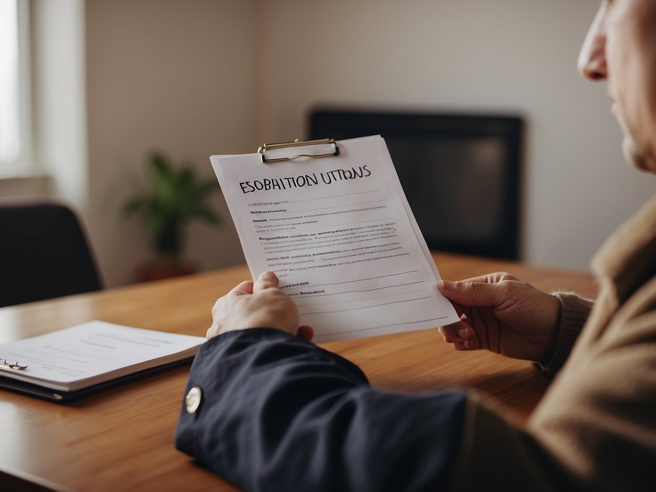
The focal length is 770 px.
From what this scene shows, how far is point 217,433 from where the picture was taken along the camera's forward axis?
773mm

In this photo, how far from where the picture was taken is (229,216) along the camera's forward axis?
494 centimetres

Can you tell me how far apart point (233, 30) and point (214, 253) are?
4.43ft

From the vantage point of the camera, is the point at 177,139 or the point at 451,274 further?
the point at 177,139

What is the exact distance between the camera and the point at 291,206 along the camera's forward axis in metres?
1.03

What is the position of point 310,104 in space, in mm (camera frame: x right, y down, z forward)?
(-104, -857, 4679)

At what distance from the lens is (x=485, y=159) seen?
13.2 ft

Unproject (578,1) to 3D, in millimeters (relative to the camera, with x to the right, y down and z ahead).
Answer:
(1199, -1172, 3708)

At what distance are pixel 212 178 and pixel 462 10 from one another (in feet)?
5.55

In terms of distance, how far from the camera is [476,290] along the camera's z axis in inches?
42.4

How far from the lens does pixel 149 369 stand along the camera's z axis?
109 centimetres

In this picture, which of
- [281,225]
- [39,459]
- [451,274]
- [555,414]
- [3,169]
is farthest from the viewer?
[3,169]

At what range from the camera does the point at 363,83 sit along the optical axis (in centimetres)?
448

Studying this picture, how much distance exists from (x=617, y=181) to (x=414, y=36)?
4.43ft

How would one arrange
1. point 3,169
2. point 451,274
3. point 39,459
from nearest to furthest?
point 39,459 < point 451,274 < point 3,169

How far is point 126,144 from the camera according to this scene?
4069mm

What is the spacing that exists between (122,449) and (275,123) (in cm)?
410

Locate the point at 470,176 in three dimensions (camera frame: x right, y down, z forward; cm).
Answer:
(75, -37, 407)

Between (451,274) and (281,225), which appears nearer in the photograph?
(281,225)

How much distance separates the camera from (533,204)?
3.98 m

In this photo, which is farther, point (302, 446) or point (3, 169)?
point (3, 169)

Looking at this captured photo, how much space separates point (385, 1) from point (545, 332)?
141 inches

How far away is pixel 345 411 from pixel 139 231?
12.0 feet
